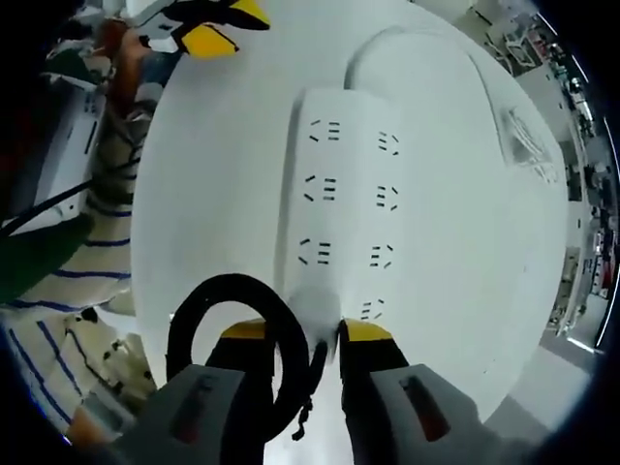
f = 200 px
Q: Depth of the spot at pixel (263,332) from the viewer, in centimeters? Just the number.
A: 9
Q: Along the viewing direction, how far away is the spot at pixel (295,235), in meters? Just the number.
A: 0.15
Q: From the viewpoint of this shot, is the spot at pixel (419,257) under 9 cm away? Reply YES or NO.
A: NO
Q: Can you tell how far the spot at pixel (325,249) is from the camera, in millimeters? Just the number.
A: 143
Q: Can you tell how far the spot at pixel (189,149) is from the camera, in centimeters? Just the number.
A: 15
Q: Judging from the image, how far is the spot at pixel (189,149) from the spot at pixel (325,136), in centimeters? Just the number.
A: 12
